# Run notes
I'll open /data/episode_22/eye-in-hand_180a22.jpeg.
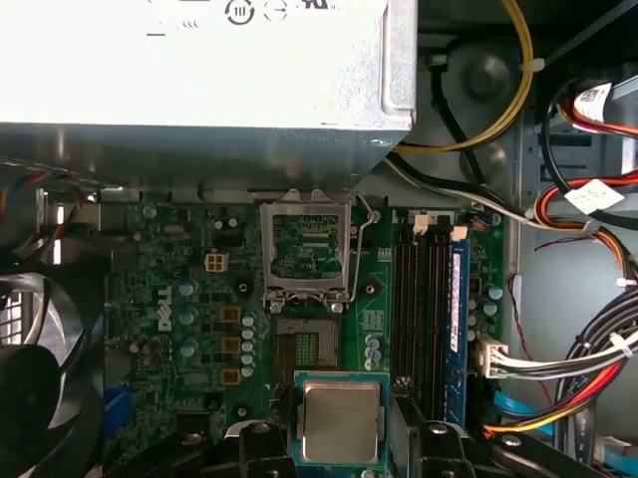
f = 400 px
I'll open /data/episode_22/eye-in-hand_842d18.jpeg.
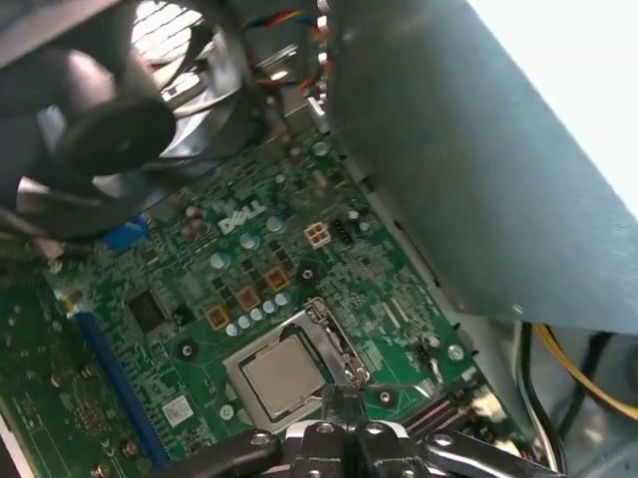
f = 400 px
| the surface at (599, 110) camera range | 3.0 inches |
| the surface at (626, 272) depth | 3.3 inches |
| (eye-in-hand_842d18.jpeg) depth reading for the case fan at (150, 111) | 4.6 inches |
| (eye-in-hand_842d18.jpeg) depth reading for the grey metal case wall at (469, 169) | 4.7 inches |
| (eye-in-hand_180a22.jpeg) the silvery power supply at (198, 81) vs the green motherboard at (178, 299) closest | the silvery power supply |
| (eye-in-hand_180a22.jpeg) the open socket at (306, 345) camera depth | 9.2 inches |
